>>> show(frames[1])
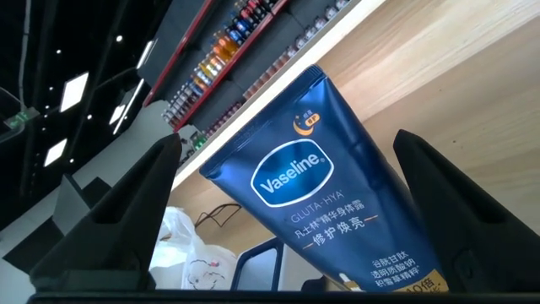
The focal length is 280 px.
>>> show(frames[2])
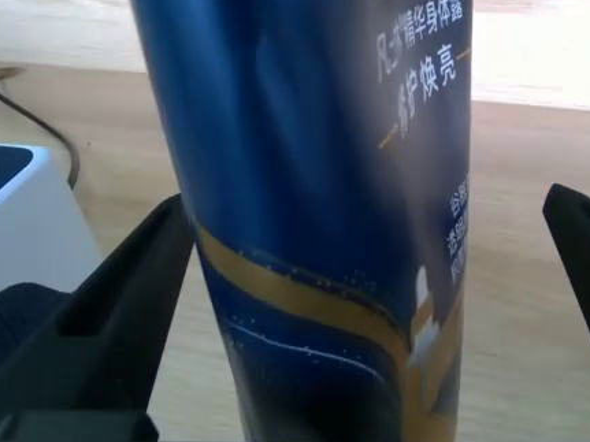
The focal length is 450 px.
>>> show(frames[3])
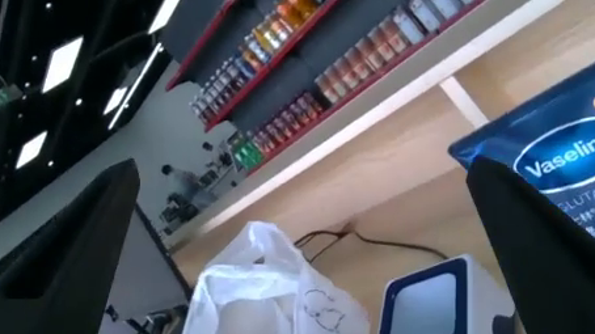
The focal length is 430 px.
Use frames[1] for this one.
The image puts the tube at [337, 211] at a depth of 14.4 cm.
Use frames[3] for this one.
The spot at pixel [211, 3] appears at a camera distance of 260.6 cm.
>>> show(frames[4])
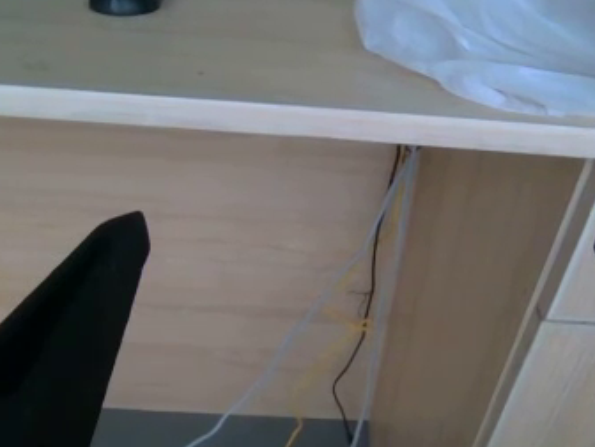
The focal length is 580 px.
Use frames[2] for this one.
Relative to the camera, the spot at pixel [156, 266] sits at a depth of 9.9 cm.
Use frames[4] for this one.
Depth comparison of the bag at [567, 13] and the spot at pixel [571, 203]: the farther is the spot at pixel [571, 203].
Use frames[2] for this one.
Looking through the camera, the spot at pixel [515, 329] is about 18.3 cm away.
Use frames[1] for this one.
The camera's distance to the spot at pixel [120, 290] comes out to 6.0 cm.
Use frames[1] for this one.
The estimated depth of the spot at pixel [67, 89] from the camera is 430.5 cm.
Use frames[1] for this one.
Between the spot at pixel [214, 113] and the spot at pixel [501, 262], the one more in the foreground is the spot at pixel [501, 262].
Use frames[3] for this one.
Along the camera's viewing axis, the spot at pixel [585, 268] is 8.4 cm out.
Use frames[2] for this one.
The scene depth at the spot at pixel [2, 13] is 51.9 cm.
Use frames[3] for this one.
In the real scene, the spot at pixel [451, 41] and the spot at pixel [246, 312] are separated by 44.4 cm, point to point.
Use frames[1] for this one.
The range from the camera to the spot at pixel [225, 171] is 15.6 cm.
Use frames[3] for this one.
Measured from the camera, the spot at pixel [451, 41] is 53.5 cm away.
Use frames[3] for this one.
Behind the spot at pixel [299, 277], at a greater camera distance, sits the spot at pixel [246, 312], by 8.8 cm.
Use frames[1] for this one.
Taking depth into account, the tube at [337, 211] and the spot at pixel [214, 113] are 266.6 cm apart.
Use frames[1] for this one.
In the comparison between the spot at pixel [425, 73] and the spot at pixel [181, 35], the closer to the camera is the spot at pixel [425, 73].
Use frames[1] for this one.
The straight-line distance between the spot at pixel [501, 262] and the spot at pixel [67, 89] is 541.2 cm.
